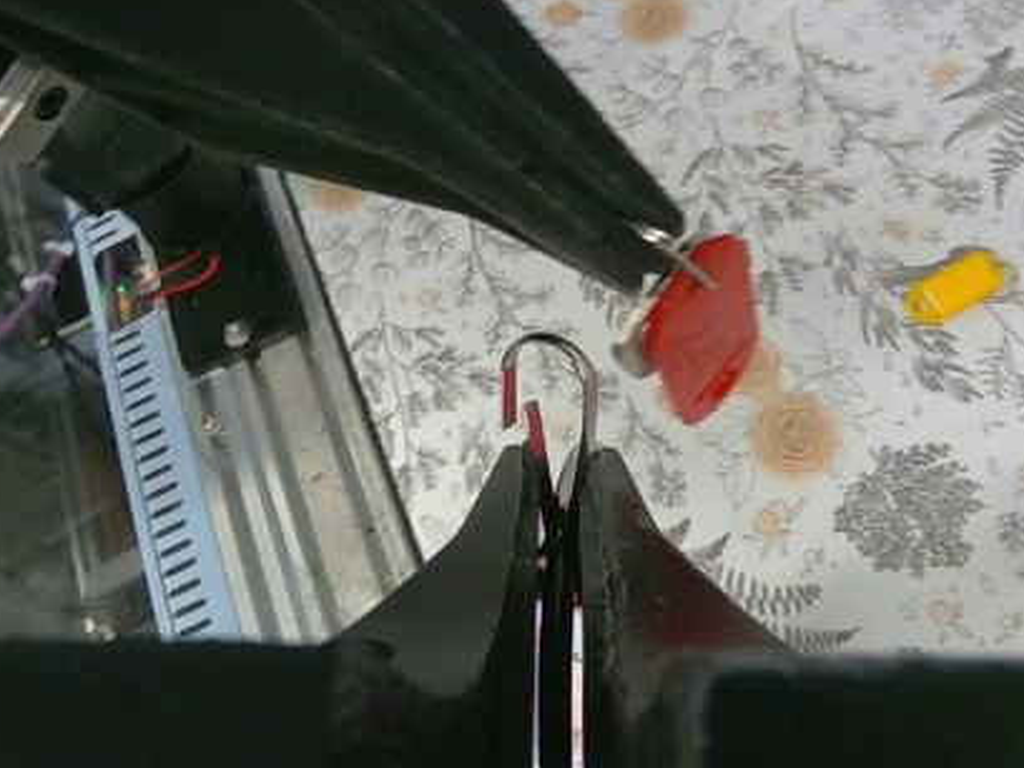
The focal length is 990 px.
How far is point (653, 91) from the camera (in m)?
0.542
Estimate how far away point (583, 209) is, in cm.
12.9
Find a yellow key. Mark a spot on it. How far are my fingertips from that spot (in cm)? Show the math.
Where the fingertips would meet: at (566, 465), depth ~ 14.9 cm
Yellow key: at (972, 279), depth ~ 45.6 cm
Ahead = object depth - fingertip depth = 45.6 - 14.9 = 30.7 cm
Right of the fingertips ~ 18.8 cm
Down from the fingertips ~ -4.8 cm
Total distance = sqrt(ahead**2 + right**2 + down**2) = sqrt(30.7**2 + 18.8**2 + (-4.8)**2) = 36.3 cm
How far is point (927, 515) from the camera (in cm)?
42.4
